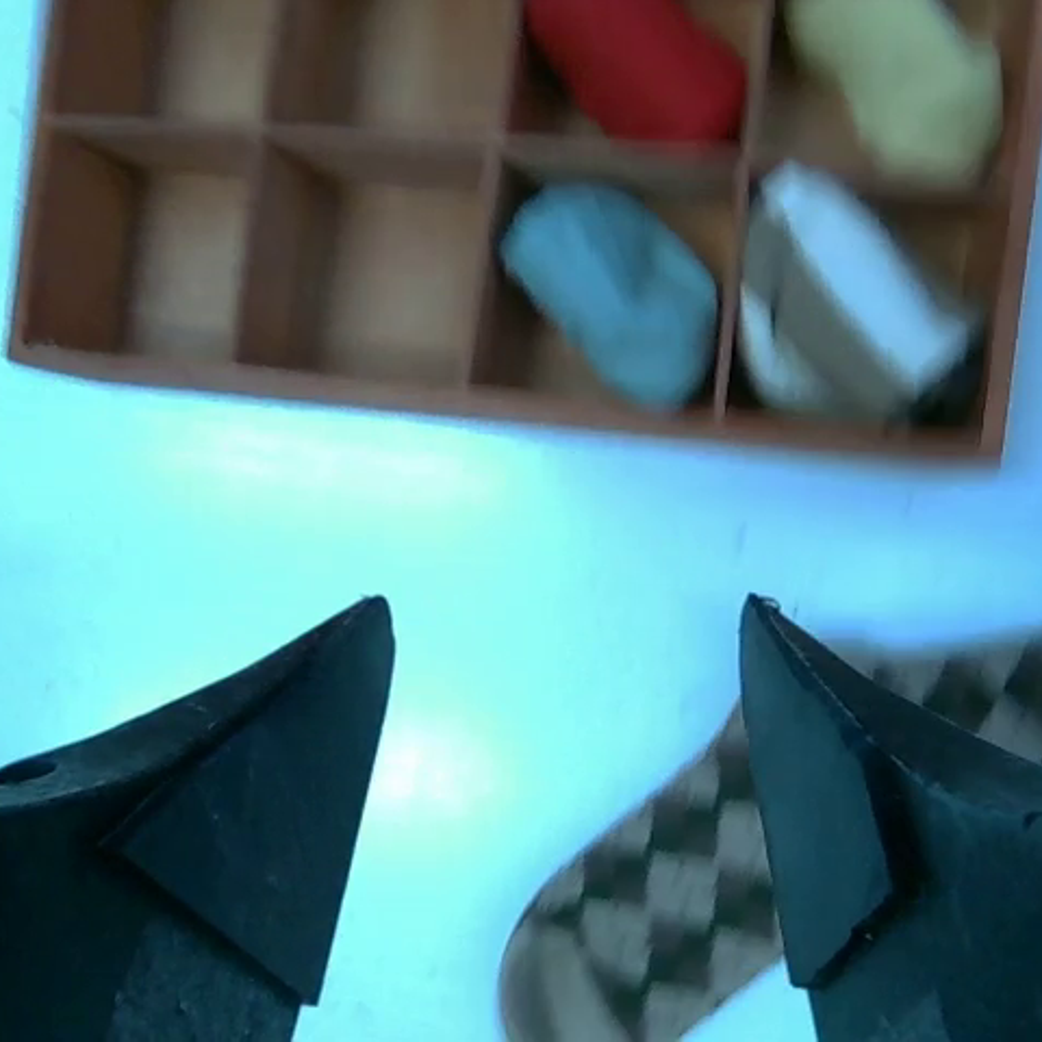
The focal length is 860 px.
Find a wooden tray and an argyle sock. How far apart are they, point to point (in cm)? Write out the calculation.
Wooden tray: at (278, 185), depth: about 30.6 cm
Argyle sock: at (654, 923), depth: about 31.3 cm
Offset across the image: about 30.1 cm
Depth offset = 31.3 - 30.6 = 0.7 cm
Distance = sqrt(offset across the image^2 + depth offset^2) = sqrt(30.1^2 + 0.7^2) = 30.1 cm
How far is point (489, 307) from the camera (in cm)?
29.5
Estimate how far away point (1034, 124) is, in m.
0.26
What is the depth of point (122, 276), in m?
0.34
